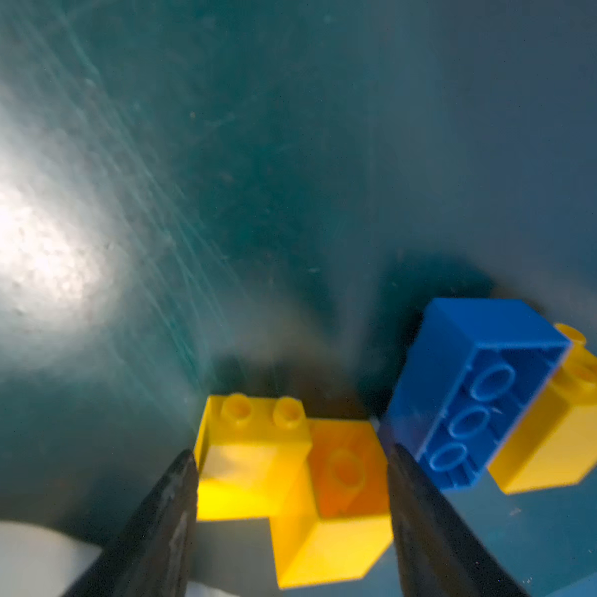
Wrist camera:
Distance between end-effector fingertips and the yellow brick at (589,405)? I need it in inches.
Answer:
Roughly 3.4 inches
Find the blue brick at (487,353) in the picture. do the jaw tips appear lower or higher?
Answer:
Lower
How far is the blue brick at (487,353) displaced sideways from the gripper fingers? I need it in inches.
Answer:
2.1 inches to the right
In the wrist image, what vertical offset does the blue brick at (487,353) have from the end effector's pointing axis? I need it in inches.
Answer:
1.2 inches up
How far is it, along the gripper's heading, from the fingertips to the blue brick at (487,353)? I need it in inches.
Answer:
Roughly 0.3 inches
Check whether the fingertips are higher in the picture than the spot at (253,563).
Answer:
Yes
